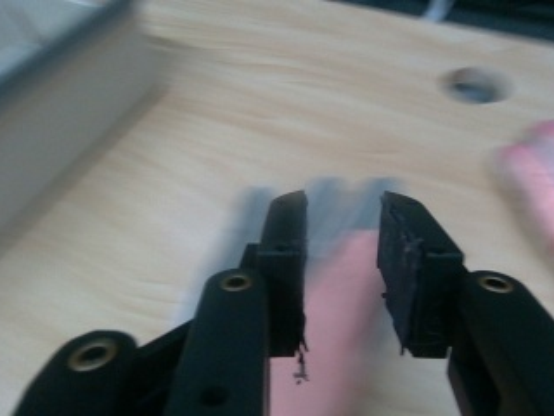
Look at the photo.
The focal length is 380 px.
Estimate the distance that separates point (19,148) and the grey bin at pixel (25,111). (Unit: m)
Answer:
Roughly 0.023 m in a straight line.
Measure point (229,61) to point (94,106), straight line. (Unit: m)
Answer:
It's about 0.133 m.
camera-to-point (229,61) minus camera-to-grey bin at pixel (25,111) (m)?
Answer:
I'd say 0.122 m.
